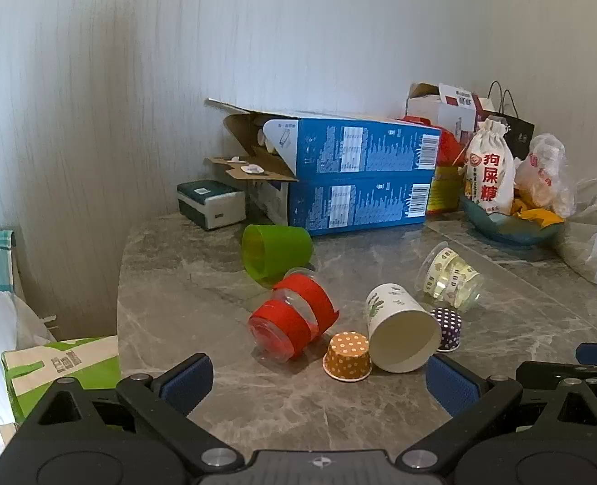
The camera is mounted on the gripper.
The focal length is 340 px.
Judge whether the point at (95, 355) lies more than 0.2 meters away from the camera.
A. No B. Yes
B.

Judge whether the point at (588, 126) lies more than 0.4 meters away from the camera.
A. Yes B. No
A.

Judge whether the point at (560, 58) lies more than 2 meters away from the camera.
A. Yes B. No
B.

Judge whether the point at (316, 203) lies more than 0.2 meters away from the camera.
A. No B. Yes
B.

